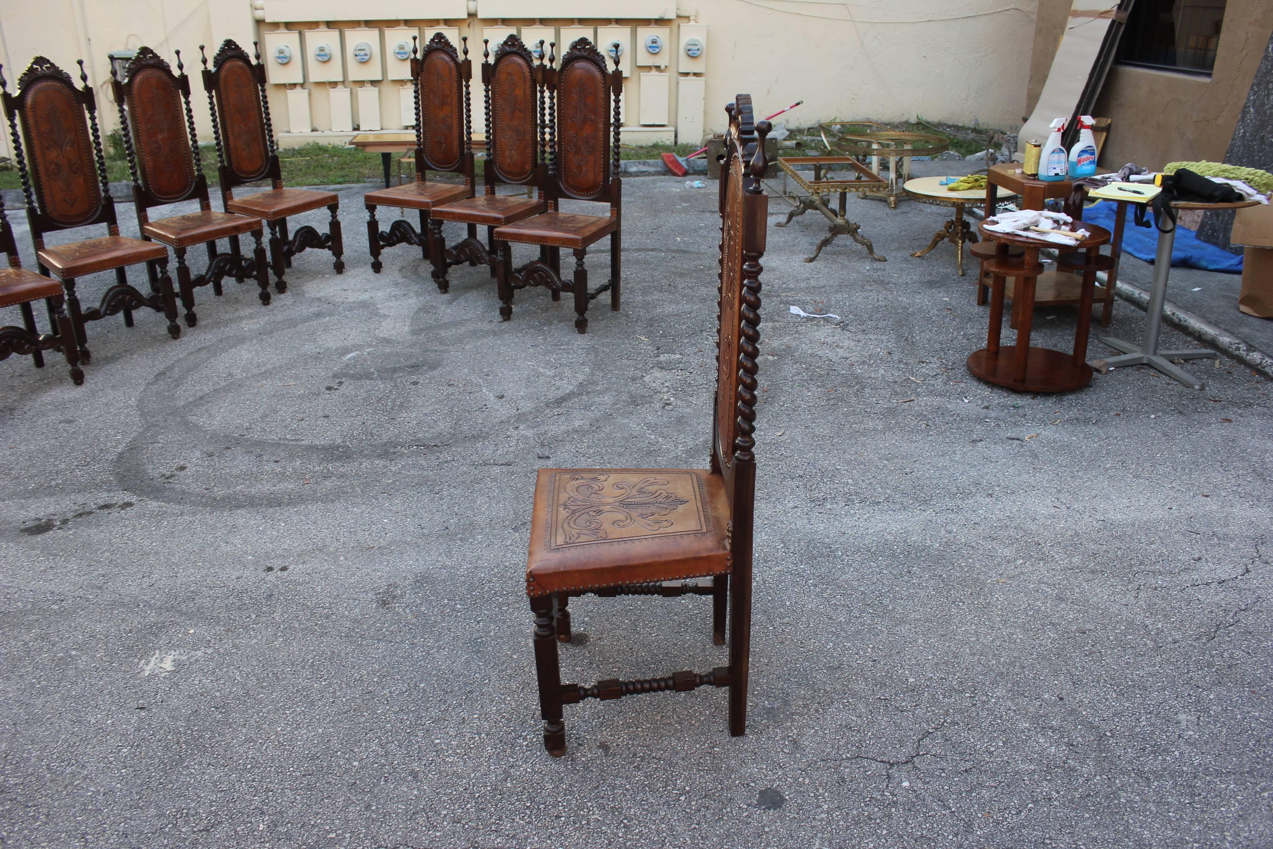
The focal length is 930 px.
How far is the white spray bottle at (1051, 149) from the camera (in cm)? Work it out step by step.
Edges: (1054, 118), (1053, 181)
True size ≈ 33.4 cm
Apparent size = √((1054 - 1053)² + (181 - 118)²) = 63 px
Distance from the camera = focal length · true size / apparent size = 930 · 33.4 / 63 = 493.0 cm
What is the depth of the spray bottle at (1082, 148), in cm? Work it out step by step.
Edges: (1083, 115), (1082, 177)
True size ≈ 34.1 cm
Apparent size = √((1083 - 1082)² + (177 - 115)²) = 62 px
Distance from the camera = focal length · true size / apparent size = 930 · 34.1 / 62 = 511.5 cm
